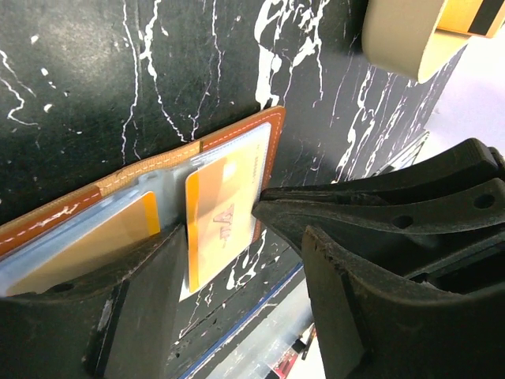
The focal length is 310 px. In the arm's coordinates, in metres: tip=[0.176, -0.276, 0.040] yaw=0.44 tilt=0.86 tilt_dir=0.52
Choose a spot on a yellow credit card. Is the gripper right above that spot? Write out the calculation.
Yellow credit card: pixel (223, 189)
Where the gripper would land: (219, 214)
Gap right in the image ≈ 0.005 m
Gap up in the image ≈ 0.014 m
Image right, in the arm's axes = (cos(yaw), sin(yaw)) = (cos(0.44), sin(0.44)) = (0.905, 0.426)
Image up, in the arm's axes = (-sin(yaw), cos(yaw)) = (-0.426, 0.905)
Move = gap right · image right + gap up · image up = 0.005 · (0.905, 0.426) + 0.014 · (-0.426, 0.905) = (-0.001, 0.015) m
Goal = tip + move = (0.176, -0.276) + (-0.001, 0.015) = (0.175, -0.261) m
Length of the move = √((-0.001)² + 0.015²) = 0.015 m
Lined up (within 0.02 m)? 0.015 < 0.02, so yes
